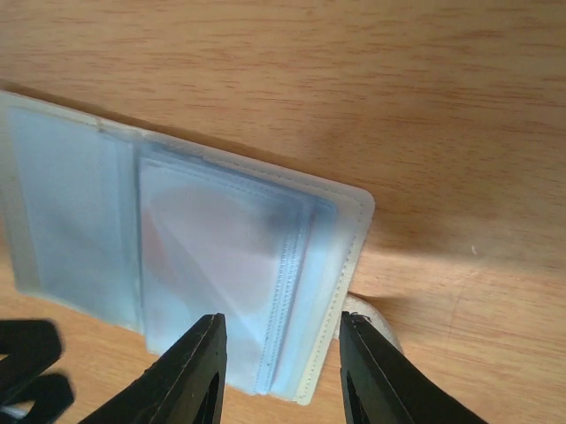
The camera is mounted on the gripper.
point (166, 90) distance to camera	115mm
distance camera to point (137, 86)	117mm
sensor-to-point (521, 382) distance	116mm
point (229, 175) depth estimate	113mm
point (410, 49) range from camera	87mm
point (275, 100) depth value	104mm
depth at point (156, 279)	143mm
